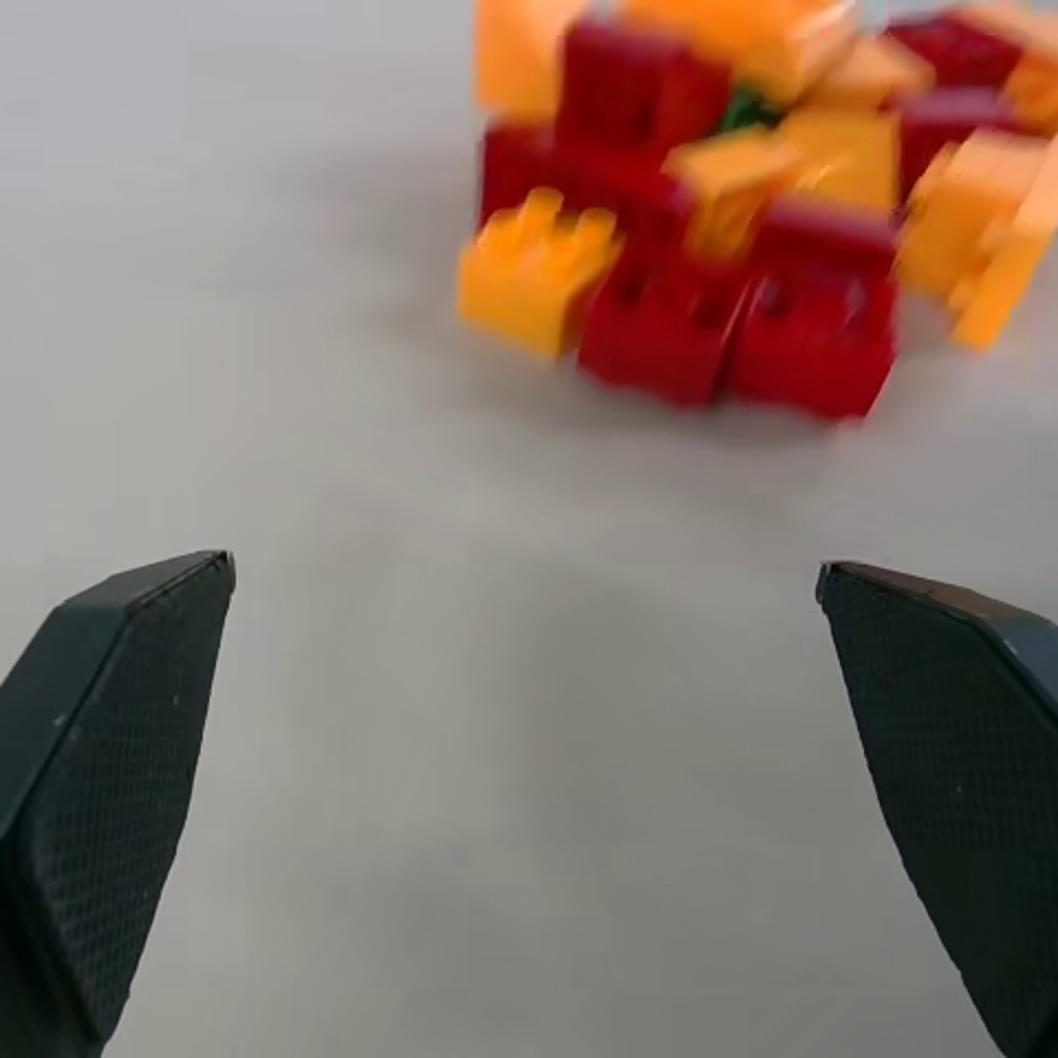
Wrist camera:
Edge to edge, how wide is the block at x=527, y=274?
2.9 cm.
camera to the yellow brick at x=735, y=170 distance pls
19.0 cm.
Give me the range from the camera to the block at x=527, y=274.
18.9 cm.
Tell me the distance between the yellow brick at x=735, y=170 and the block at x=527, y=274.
5.2 cm.
